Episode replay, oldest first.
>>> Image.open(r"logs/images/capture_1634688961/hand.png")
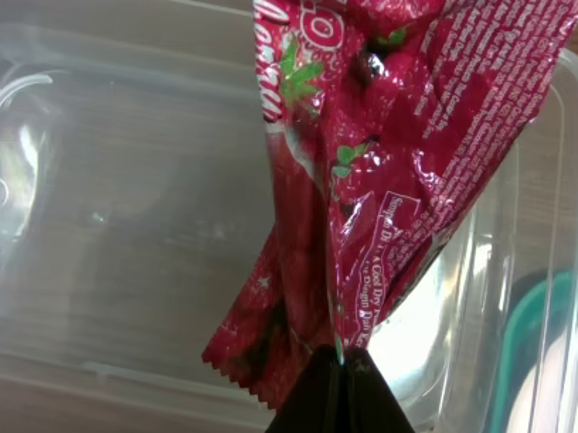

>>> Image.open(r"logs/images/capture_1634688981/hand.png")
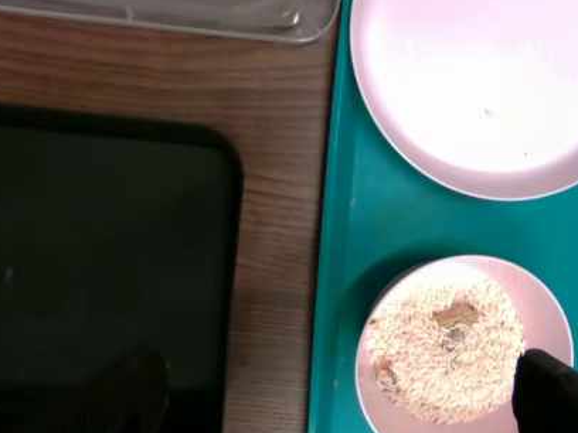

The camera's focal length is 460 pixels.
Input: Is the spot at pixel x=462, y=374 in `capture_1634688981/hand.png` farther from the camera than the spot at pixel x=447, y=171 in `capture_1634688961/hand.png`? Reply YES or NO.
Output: YES
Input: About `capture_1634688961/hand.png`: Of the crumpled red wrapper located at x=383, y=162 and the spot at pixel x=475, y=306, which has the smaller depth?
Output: crumpled red wrapper located at x=383, y=162
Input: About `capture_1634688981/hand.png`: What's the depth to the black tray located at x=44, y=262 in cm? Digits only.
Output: 28.1
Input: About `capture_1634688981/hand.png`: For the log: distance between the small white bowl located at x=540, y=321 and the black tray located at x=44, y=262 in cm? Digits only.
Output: 28.7
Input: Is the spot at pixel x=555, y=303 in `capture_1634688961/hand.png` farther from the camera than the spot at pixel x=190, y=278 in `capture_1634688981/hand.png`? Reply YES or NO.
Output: NO
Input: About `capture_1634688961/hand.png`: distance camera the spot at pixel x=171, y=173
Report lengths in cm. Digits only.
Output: 27.3
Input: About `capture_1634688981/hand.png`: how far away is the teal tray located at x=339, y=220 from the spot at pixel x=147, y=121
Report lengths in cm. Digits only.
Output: 12.4
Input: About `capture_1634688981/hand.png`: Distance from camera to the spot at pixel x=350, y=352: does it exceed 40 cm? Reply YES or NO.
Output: NO
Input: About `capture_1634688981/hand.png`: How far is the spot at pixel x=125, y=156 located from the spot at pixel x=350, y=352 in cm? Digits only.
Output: 17.7
